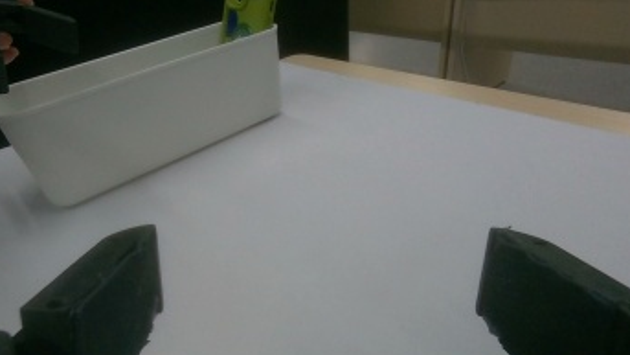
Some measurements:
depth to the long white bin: 34.3 cm
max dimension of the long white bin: 25.5 cm
